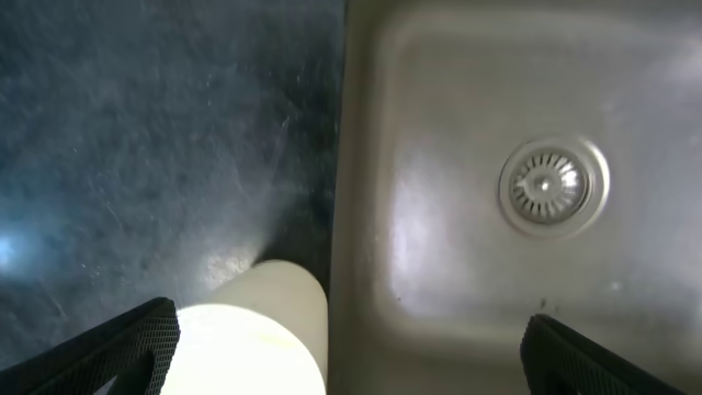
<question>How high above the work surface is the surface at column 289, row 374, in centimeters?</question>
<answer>8.2</answer>
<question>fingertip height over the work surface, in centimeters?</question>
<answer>11.2</answer>
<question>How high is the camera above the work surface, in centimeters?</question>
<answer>20.7</answer>
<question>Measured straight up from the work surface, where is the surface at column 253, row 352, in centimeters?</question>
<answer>8.2</answer>
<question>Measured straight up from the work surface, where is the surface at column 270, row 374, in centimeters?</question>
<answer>8.2</answer>
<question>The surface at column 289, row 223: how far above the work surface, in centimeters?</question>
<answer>0.0</answer>
